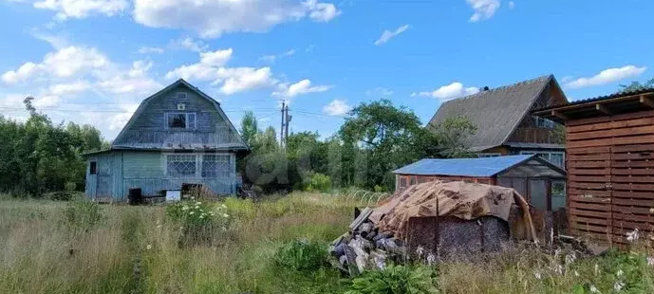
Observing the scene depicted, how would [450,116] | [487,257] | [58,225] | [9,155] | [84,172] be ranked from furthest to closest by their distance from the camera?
1. [450,116]
2. [84,172]
3. [9,155]
4. [58,225]
5. [487,257]

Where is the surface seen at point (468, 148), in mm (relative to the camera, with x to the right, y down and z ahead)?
(6964, 101, 23769)

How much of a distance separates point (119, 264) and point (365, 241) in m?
3.40

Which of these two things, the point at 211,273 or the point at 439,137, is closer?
the point at 211,273

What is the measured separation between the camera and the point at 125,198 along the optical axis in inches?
756

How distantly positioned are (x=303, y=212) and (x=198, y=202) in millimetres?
3064

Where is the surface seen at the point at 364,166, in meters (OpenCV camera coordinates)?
(1.69, 0.96, 22.07)

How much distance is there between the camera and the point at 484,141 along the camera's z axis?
24569 millimetres

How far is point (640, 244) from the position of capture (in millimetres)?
7974

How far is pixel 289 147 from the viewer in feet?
93.9

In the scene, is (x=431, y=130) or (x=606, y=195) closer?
(x=606, y=195)

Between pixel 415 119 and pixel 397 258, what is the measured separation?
1683 cm

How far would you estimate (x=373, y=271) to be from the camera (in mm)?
5051

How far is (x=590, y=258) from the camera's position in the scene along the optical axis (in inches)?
259

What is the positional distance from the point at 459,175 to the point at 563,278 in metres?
8.53

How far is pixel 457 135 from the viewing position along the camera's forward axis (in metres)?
22.9

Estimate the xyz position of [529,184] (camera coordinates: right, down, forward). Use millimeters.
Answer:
(4697, 903, 11346)

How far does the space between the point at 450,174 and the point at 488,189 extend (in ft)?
20.3

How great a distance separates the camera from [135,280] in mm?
5365

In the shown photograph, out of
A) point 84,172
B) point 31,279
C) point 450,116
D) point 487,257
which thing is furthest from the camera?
point 450,116

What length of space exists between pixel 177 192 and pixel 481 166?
13.4 metres

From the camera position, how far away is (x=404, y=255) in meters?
5.86
